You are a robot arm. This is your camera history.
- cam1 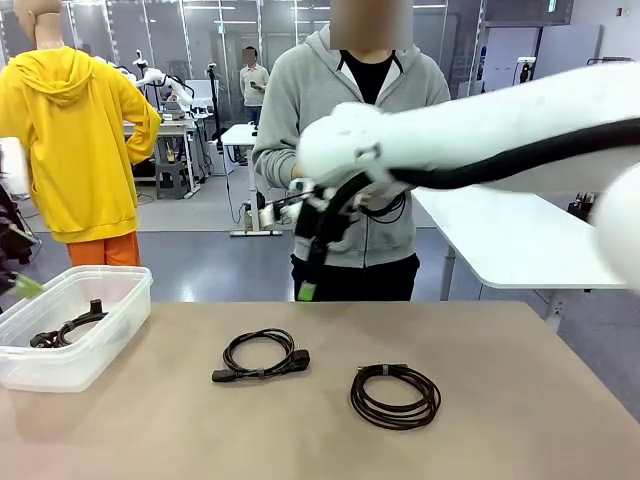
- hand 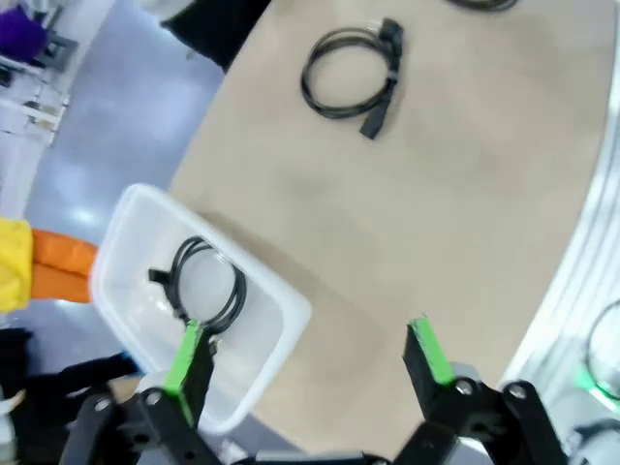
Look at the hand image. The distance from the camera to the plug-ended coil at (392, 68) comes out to 17in.
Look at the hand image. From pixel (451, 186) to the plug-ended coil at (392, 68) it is 7in.
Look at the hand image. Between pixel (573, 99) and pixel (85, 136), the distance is 109in.
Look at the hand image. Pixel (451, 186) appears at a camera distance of 17in.
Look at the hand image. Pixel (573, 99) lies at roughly 14in from the camera.
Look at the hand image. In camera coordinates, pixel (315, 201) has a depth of 19in.
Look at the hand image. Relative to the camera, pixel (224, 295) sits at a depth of 21in.
